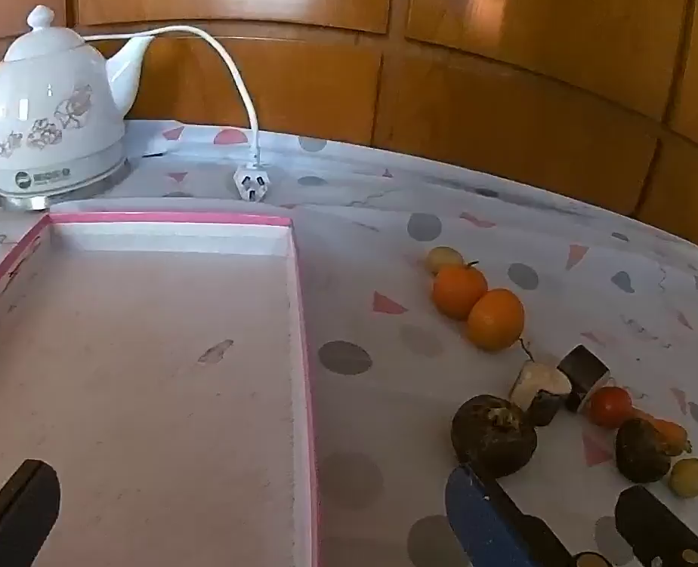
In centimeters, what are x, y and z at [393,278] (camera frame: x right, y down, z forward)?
(3.3, -0.3, 34.0)

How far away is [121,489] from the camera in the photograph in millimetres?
160

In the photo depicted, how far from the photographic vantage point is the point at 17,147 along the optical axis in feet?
1.067

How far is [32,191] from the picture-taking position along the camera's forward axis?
0.353 metres

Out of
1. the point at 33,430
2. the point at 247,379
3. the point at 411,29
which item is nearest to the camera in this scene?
the point at 33,430

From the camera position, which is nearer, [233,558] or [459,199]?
[233,558]

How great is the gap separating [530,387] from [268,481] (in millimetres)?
155

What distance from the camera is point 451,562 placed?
6.54 inches

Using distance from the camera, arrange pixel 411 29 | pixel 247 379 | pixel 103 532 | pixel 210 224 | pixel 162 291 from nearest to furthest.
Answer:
pixel 103 532
pixel 247 379
pixel 162 291
pixel 210 224
pixel 411 29

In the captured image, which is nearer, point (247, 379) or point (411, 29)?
point (247, 379)

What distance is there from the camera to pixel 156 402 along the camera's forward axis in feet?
0.667

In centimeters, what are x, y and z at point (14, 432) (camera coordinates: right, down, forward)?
(-15.3, 6.8, 16.6)

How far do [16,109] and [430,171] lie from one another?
1.432 ft

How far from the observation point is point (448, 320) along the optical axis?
314 millimetres

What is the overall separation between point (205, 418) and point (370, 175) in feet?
1.202

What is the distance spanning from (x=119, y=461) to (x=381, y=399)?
134mm

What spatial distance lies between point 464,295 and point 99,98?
1.161 feet

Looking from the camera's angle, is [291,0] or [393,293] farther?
[291,0]

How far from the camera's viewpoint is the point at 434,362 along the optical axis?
0.897 ft

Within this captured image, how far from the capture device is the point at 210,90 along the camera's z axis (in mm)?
491

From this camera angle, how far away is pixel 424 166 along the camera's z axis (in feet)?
1.721

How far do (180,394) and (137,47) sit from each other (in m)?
0.347

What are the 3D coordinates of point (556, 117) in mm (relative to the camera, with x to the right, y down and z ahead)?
(263, -205, 509)
